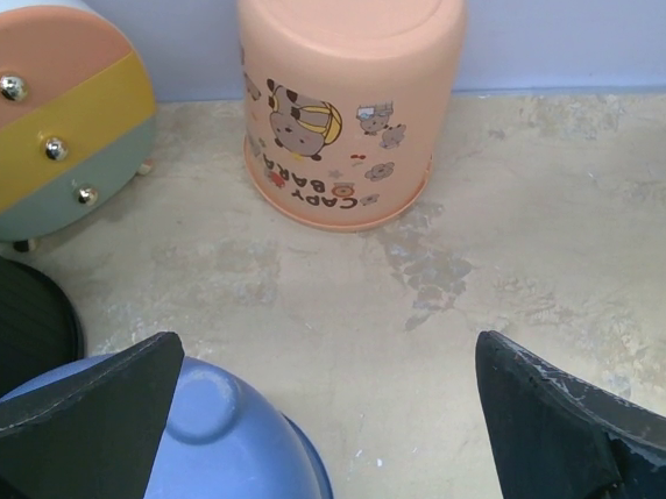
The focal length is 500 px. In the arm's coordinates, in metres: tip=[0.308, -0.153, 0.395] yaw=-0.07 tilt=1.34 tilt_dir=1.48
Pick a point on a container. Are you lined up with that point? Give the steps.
Container: pixel (353, 38)
Going straight down, the gripper lands at: (308, 469)
Gap right in the image ≈ 0.018 m
Gap up in the image ≈ 0.295 m
Image right, in the arm's axes = (cos(yaw), sin(yaw)) = (cos(-0.07), sin(-0.07)) = (0.998, -0.070)
Image up, in the arm's axes = (-sin(yaw), cos(yaw)) = (0.070, 0.998)
Move = gap right * image right + gap up * image up = 0.018 * (0.998, -0.070) + 0.295 * (0.070, 0.998) = (0.039, 0.293) m
Goal = tip + move = (0.308, -0.153) + (0.039, 0.293) = (0.347, 0.140) m
Distance to move = sqrt(0.039^2 + 0.293^2) = 0.296 m
Lined up (within 0.02 m)? 0.296 >= 0.02, so no
